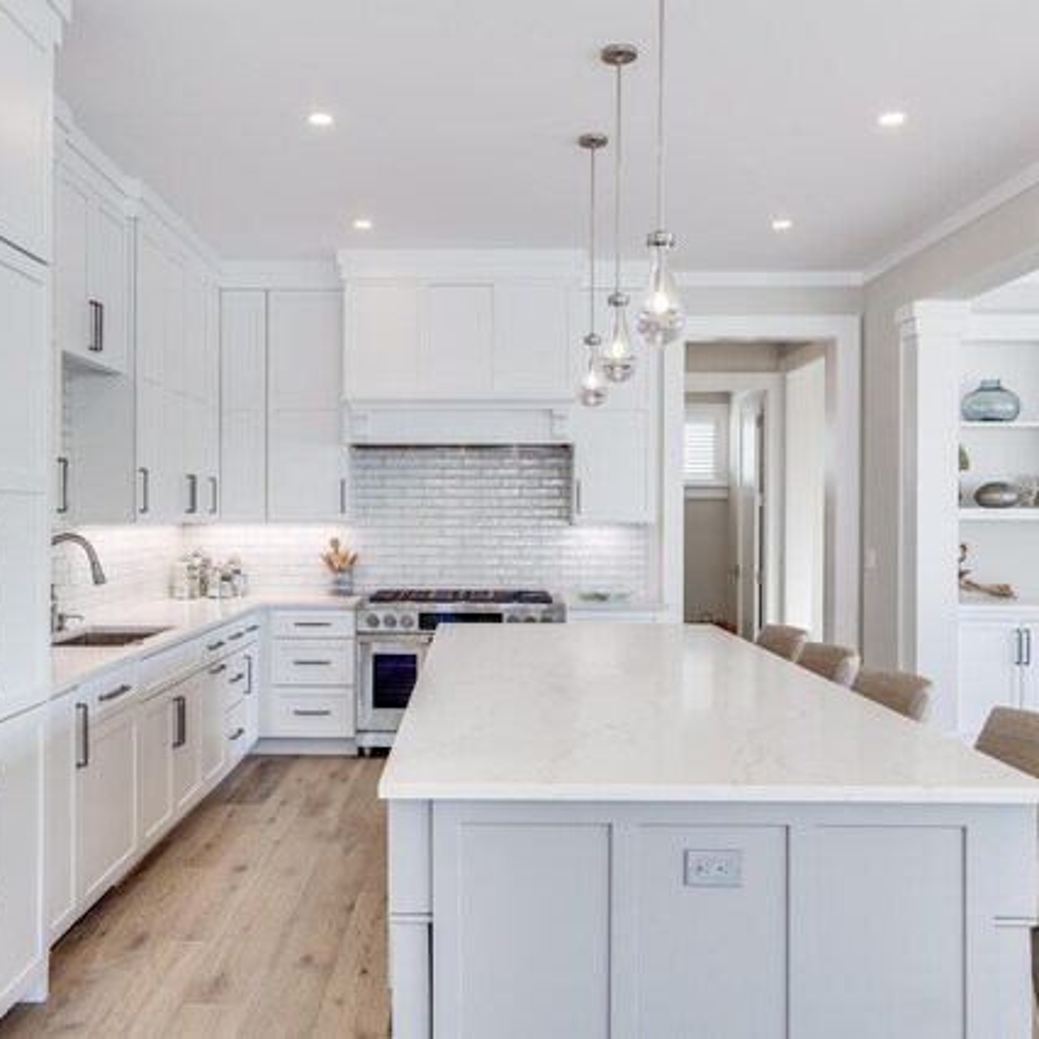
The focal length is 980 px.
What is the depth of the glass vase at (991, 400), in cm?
560.2
